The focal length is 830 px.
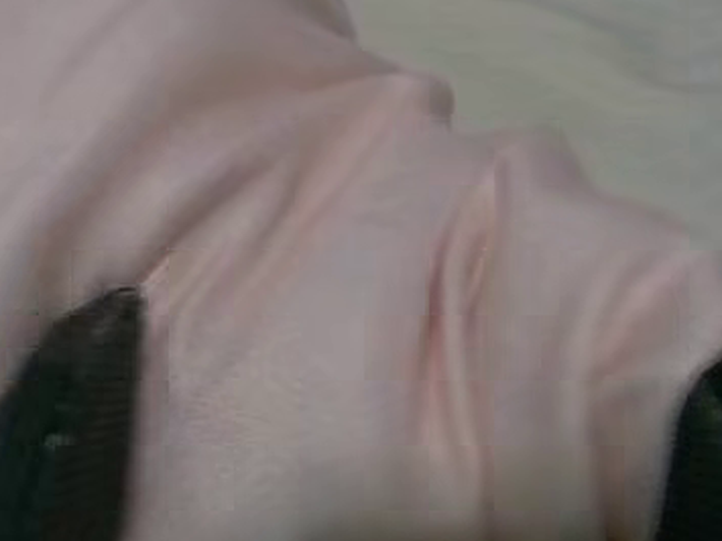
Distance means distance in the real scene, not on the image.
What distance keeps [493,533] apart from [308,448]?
0.078ft

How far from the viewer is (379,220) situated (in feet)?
0.38

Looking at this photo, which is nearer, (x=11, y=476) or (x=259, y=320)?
(x=11, y=476)

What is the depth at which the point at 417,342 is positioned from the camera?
4.17 inches

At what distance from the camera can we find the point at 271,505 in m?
0.10

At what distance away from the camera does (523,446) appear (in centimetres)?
10.0

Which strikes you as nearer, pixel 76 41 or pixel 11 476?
pixel 11 476

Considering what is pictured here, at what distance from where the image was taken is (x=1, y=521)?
71 millimetres

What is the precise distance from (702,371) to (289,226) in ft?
0.18

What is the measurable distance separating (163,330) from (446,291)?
0.121 ft

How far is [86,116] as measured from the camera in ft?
0.38

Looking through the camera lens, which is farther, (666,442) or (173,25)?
(173,25)

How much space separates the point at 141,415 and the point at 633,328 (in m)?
0.06

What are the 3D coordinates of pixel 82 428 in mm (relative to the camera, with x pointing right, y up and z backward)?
(-28, -16, -84)

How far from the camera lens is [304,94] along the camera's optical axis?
0.13m

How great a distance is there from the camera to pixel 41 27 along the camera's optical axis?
126mm

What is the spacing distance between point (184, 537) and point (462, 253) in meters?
0.05

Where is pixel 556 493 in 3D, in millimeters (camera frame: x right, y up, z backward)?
(22, -25, -99)

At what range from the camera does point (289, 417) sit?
0.10 meters

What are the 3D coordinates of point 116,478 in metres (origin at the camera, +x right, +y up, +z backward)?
(-0.028, -0.023, -0.093)
